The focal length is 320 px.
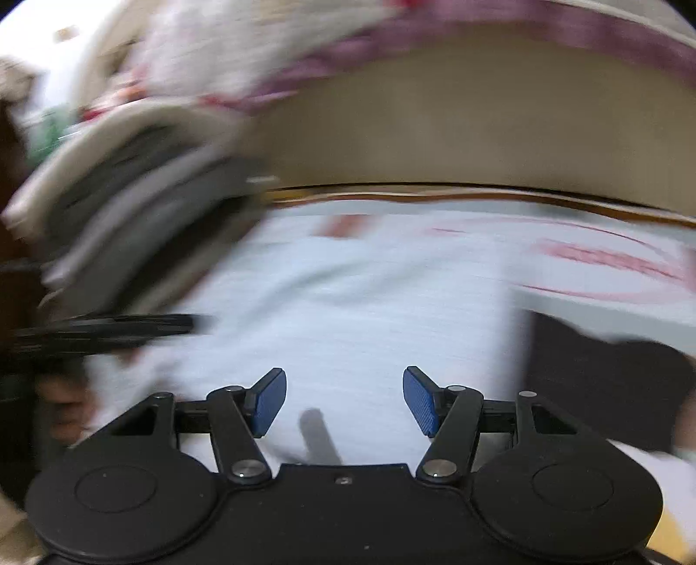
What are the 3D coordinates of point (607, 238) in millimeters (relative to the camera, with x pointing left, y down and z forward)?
(-229, -54, 205)

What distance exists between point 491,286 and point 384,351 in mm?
99

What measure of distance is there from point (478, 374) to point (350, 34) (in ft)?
1.195

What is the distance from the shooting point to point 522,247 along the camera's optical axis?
248 mm

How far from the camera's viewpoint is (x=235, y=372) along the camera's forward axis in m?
0.294

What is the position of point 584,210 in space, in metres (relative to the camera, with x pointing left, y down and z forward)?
(-0.235, -0.088, 0.241)

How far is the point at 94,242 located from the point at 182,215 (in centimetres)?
13.0

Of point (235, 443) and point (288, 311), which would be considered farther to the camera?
point (288, 311)

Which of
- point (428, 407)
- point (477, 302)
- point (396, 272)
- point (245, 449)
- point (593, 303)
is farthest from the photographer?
point (396, 272)

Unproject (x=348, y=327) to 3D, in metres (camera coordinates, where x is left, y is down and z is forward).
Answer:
(-0.005, 0.022, 0.273)

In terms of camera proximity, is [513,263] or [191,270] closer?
[513,263]

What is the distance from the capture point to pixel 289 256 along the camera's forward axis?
0.415 m

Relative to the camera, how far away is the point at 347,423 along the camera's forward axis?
0.679 ft

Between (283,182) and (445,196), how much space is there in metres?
0.289

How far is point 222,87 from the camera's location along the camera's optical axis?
0.469 m

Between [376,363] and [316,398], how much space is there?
0.052m

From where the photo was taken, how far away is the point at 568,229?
0.235 m

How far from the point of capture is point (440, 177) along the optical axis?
38.1 cm

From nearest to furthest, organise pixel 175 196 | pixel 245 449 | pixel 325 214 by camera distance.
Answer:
pixel 245 449 → pixel 175 196 → pixel 325 214

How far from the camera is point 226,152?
1.366 ft

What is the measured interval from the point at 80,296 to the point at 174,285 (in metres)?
0.141

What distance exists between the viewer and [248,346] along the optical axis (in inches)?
12.43

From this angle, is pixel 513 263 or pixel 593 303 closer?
pixel 593 303
